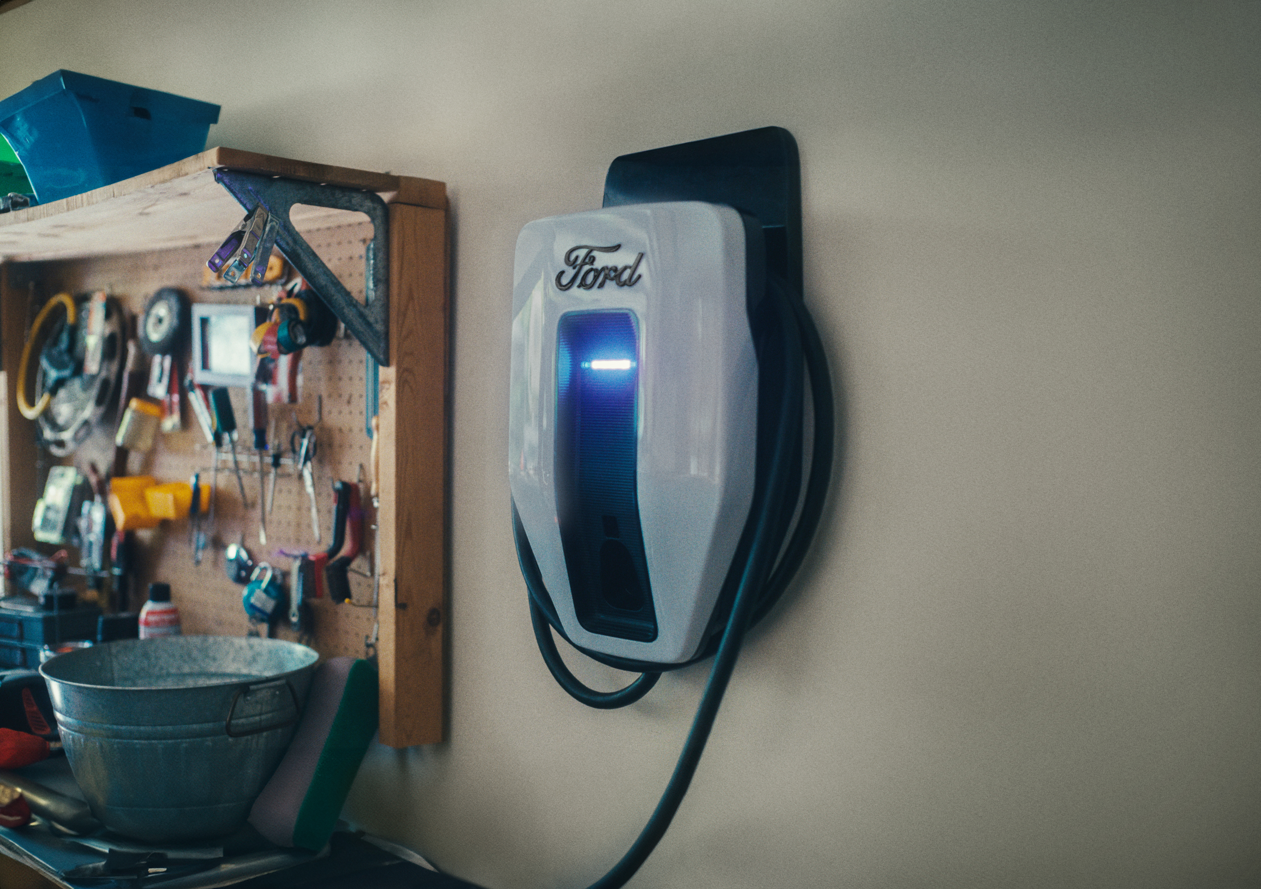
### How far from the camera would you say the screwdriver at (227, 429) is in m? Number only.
2.17

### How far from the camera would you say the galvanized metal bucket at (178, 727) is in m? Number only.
1.72

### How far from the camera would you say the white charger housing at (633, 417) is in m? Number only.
1.52

